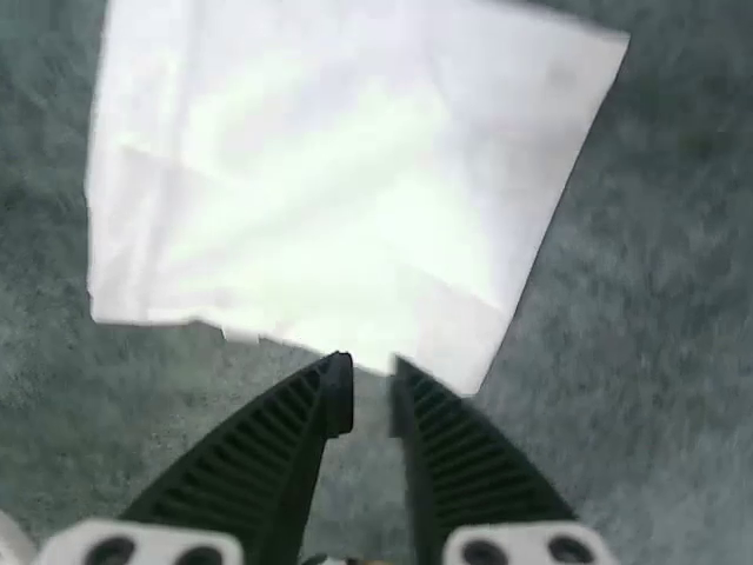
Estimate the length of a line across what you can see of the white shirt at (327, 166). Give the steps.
Real span ≈ 18.8 cm
Endpoints: (90, 119), (553, 211)
Span in pixels = √((553 - 90)² + (211 - 119)²) = 472 px
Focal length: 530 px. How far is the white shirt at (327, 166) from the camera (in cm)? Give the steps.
Distance from the camera = focal length × real span / span in pixels = 530 × 18.8 / 472 = 21.1 cm
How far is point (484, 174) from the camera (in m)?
0.21
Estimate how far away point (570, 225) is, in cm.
21.9
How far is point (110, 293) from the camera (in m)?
0.23
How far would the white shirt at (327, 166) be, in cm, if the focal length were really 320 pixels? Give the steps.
Distance from the camera = focal length × real span / span in pixels = 320 × 18.8 / 472 = 12.7 cm
